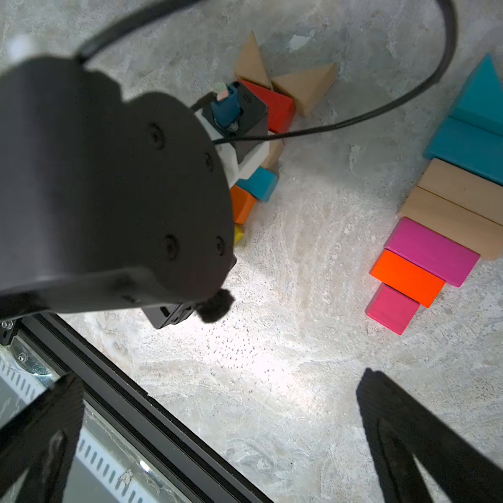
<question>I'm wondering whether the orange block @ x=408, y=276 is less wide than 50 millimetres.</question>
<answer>Yes</answer>
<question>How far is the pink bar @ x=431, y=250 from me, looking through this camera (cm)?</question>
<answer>Approx. 23.4 centimetres</answer>
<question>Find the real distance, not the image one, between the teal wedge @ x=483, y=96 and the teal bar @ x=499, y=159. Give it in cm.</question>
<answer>Approx. 4.6 centimetres</answer>
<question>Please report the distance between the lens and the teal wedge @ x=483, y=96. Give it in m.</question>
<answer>Approx. 0.215 metres</answer>
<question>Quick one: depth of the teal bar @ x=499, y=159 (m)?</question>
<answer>Approx. 0.219 metres</answer>
